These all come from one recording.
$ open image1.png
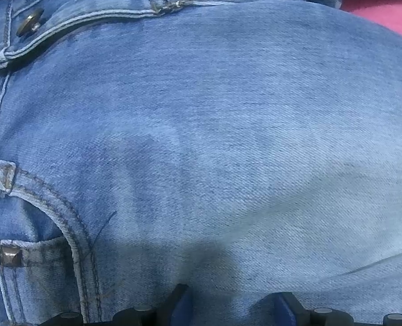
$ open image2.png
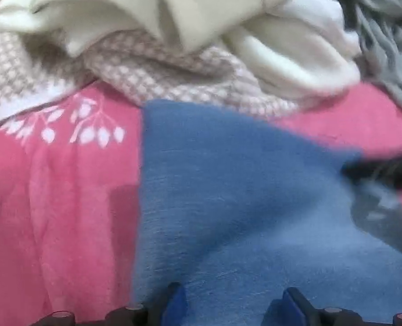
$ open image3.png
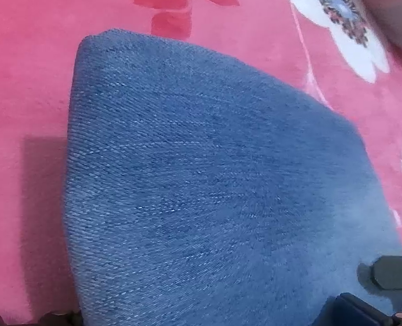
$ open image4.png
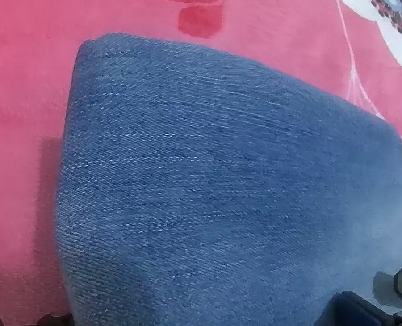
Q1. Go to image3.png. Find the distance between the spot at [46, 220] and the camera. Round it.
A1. 13 centimeters.

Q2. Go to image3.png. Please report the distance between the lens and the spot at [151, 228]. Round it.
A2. 9 centimeters.

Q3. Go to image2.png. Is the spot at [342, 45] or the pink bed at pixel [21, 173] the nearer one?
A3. The pink bed at pixel [21, 173].

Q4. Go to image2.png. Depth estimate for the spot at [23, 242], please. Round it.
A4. 21 centimeters.

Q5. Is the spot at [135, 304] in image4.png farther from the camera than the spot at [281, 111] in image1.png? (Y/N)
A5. N.

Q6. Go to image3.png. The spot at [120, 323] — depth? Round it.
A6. 8 centimeters.

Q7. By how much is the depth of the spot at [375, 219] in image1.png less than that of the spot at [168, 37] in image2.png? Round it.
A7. 15 centimeters.

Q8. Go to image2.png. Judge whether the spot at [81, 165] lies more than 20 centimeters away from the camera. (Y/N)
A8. Y.

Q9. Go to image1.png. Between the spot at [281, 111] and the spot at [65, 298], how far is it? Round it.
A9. 13 centimeters.

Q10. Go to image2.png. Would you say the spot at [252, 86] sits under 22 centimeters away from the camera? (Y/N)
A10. N.

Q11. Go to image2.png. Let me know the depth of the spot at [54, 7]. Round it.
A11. 30 centimeters.

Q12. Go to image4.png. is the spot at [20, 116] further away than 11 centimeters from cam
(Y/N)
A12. Y.

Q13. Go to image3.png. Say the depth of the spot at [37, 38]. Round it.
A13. 16 centimeters.

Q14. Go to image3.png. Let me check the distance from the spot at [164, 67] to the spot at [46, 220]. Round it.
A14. 8 centimeters.

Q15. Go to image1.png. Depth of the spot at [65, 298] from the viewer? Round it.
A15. 13 centimeters.

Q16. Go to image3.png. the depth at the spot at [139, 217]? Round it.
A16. 9 centimeters.

